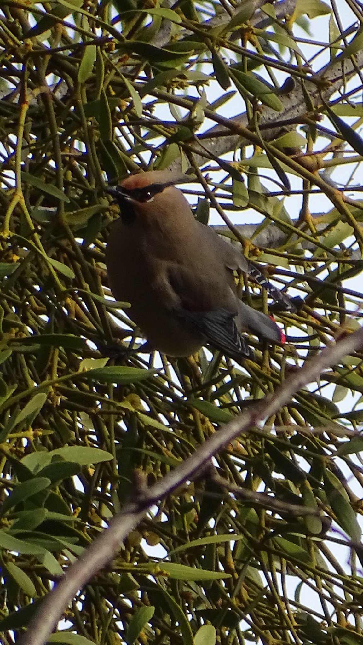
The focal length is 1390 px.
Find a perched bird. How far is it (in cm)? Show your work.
Position in the image: (178, 273)
Endpoints: (120, 185), (238, 359)
Size in the image = sqrt((238 - 120)**2 + (359 - 185)**2) = 210 px
True size ~ 13.7 cm
Depth = focal length * true size / size in the image = 1390 * 13.7 / 210 = 90.7 cm
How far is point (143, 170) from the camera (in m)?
0.819
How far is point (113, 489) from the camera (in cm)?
70.4
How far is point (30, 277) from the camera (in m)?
0.716
